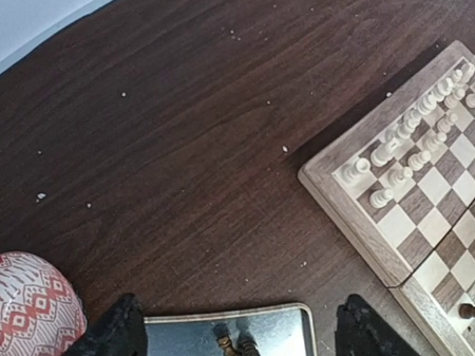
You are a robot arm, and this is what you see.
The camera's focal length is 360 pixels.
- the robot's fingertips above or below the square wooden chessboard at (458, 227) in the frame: below
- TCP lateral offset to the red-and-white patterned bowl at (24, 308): 0.200m to the left
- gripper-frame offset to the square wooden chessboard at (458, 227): 0.216m to the right, 0.124m down and 0.170m forward
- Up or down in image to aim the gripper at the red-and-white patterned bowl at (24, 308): down
